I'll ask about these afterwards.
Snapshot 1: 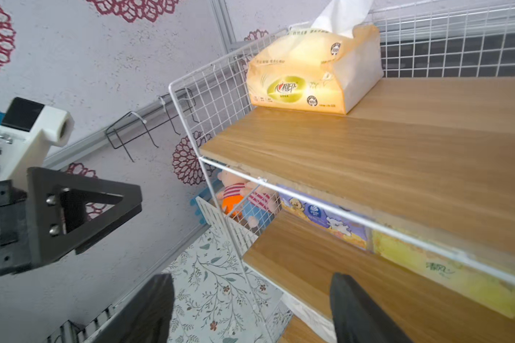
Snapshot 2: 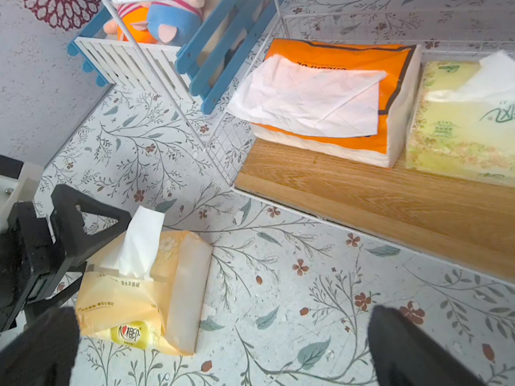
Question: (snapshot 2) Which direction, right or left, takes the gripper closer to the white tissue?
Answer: right

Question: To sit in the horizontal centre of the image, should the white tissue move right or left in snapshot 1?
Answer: left

